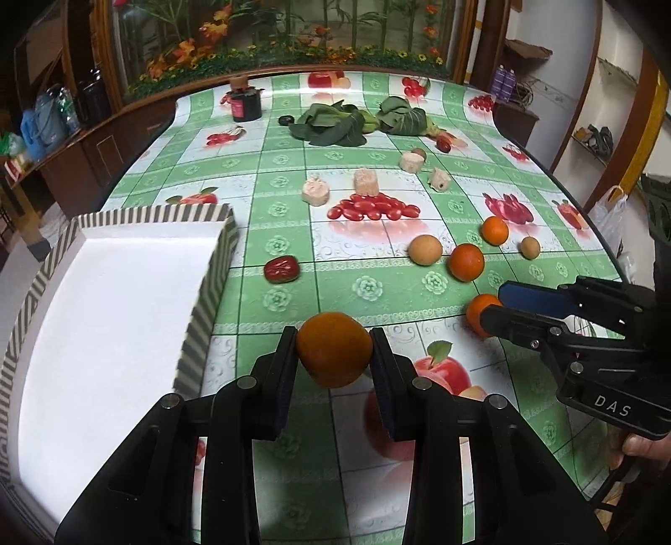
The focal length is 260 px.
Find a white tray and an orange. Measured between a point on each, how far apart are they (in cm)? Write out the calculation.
White tray: at (113, 330), depth ≈ 15.2 cm
Orange: at (334, 347), depth ≈ 9.8 cm
Gap across the image ≈ 18.2 cm
Depth gap = 15.2 - 9.8 = 5.4 cm
Distance = √(gap across the image² + depth gap²) = √(18.2² + 5.4²) = 19.0 cm
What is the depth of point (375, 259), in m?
0.213
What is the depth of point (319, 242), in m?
0.221
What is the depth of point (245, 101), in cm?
36.6
